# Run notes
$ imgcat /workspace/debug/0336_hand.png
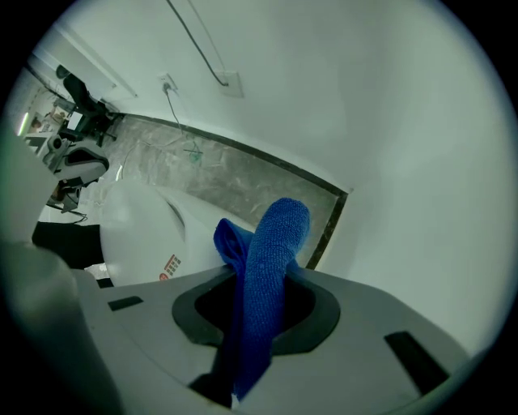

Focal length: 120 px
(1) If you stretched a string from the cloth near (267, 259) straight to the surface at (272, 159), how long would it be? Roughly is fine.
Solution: 61 centimetres
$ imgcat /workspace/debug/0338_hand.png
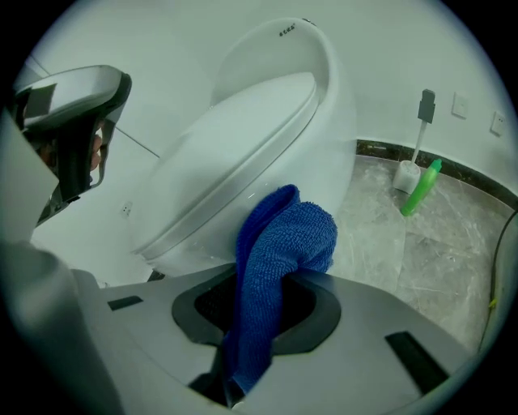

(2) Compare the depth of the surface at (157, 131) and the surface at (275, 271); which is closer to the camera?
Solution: The surface at (275, 271)
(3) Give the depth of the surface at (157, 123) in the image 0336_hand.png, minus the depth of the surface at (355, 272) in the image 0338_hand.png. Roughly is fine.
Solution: 47 centimetres
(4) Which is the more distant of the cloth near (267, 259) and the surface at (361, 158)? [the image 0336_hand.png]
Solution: The surface at (361, 158)
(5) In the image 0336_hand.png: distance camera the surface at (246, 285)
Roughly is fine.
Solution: 8 centimetres
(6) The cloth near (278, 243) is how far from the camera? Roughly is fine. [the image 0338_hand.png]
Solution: 8 centimetres
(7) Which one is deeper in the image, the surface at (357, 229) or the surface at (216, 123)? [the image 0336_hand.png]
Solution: The surface at (216, 123)
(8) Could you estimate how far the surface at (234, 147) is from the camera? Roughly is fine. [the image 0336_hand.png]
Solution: 68 centimetres
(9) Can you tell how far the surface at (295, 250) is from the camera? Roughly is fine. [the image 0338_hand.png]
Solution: 8 centimetres
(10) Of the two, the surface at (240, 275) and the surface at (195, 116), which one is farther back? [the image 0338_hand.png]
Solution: The surface at (195, 116)
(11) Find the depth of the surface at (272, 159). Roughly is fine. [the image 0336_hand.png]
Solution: 62 centimetres
